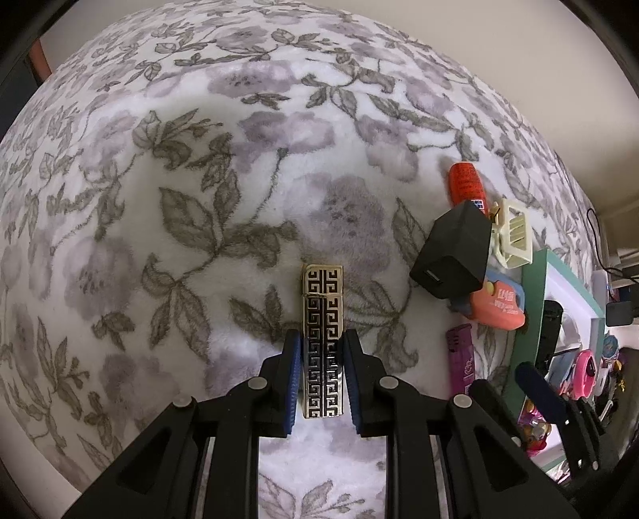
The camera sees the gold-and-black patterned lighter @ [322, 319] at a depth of 11.8 centimeters.
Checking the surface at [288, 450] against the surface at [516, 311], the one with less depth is the surface at [288, 450].
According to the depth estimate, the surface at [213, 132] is 14.0 centimeters from the camera.
